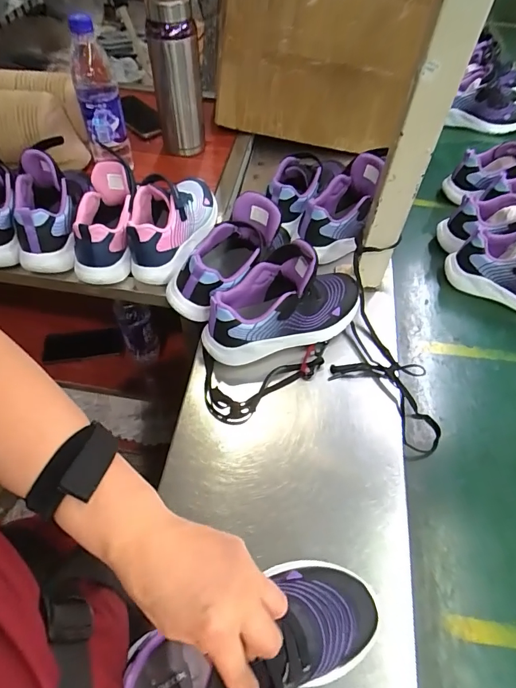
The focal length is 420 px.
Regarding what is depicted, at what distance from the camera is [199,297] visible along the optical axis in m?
0.52

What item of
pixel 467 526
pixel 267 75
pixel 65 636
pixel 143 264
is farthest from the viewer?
pixel 267 75

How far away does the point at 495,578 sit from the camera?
445 mm

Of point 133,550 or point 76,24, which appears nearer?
point 133,550

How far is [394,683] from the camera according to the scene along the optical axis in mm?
368

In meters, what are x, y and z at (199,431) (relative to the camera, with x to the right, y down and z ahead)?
(-0.069, 0.102, 0.488)

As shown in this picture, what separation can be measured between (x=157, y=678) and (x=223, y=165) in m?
0.76

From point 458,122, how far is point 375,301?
597 mm

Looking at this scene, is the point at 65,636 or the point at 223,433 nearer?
the point at 65,636

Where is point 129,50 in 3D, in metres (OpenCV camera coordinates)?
(-0.697, -1.598, 2.266)

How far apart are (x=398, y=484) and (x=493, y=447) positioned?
0.553 ft

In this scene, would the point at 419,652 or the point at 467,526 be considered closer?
the point at 419,652

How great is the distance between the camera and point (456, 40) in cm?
36.4

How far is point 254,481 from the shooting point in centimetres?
46.0

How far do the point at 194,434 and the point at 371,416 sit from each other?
219mm

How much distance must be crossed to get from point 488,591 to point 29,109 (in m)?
0.90

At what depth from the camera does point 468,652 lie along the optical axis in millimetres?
407

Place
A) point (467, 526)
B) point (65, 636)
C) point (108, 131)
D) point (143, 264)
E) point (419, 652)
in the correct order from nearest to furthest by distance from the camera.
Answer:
point (65, 636) → point (419, 652) → point (467, 526) → point (143, 264) → point (108, 131)

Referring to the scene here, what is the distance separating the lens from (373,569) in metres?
0.42

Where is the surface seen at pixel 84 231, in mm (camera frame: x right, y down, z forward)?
(-217, -141, 522)

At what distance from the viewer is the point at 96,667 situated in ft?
0.88

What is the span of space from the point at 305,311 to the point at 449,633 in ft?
1.22

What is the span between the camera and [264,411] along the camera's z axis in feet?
1.67
